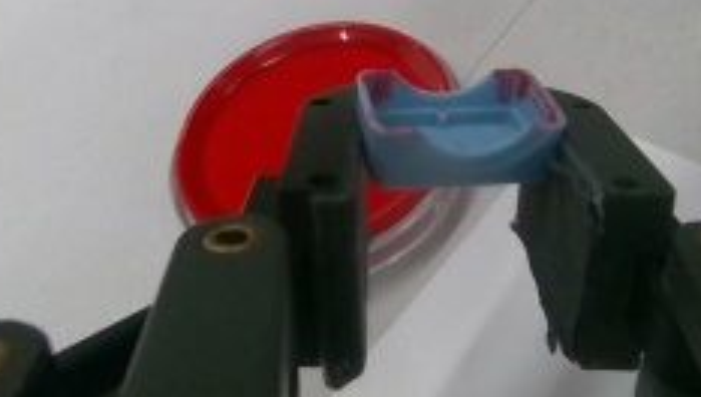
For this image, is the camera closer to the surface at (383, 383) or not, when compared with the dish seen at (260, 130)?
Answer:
yes
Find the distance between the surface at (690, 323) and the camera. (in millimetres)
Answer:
68mm
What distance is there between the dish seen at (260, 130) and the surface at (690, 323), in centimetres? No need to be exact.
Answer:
13cm
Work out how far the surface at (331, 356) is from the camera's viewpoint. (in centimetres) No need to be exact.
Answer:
9cm
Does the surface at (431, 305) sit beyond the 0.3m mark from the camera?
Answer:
no
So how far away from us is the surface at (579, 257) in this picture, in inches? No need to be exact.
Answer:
3in
